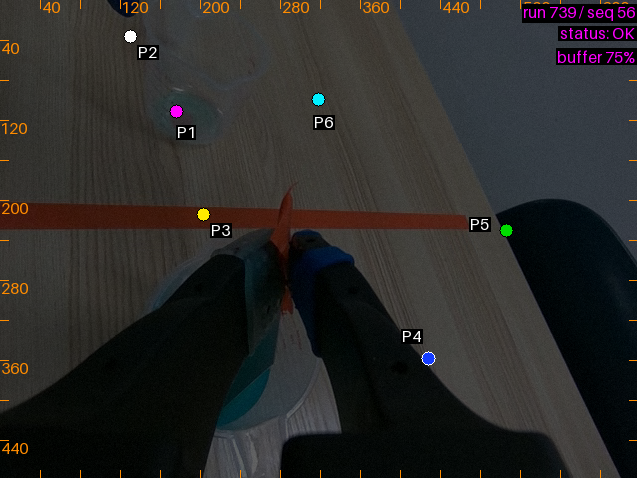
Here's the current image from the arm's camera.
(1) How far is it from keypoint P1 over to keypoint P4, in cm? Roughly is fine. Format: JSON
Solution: {"estimate_cm": 30}
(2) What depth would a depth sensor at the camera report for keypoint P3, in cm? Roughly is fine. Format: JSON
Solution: {"estimate_cm": 31}
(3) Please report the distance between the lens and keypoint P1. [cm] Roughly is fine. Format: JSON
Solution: {"estimate_cm": 30}
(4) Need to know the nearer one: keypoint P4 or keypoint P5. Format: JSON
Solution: {"estimate": "keypoint P4"}
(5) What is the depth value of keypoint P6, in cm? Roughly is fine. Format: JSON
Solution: {"estimate_cm": 46}
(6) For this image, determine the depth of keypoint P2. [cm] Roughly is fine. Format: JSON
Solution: {"estimate_cm": 37}
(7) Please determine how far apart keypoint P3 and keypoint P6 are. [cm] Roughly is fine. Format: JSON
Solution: {"estimate_cm": 22}
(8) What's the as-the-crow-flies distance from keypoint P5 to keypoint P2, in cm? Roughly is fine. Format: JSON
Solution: {"estimate_cm": 50}
